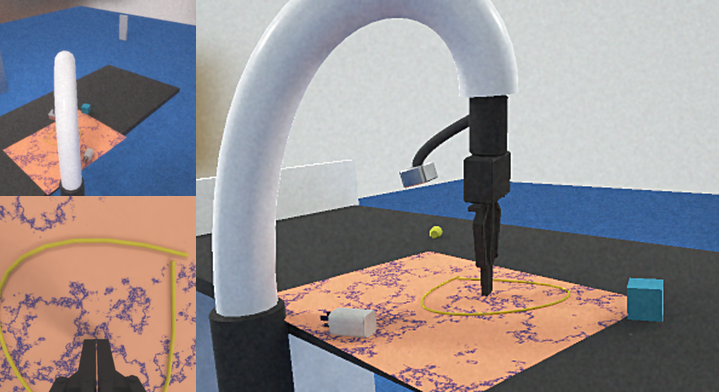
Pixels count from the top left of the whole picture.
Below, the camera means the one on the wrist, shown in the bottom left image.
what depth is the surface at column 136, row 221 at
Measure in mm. About 144 millimetres.
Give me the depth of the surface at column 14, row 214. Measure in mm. About 137 millimetres.
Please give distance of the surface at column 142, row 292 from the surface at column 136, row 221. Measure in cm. About 5.4 centimetres.
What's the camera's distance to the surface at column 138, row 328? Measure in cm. About 16.6 centimetres.
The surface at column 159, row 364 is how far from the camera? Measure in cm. About 17.6 centimetres.
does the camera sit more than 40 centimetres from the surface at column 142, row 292 No.
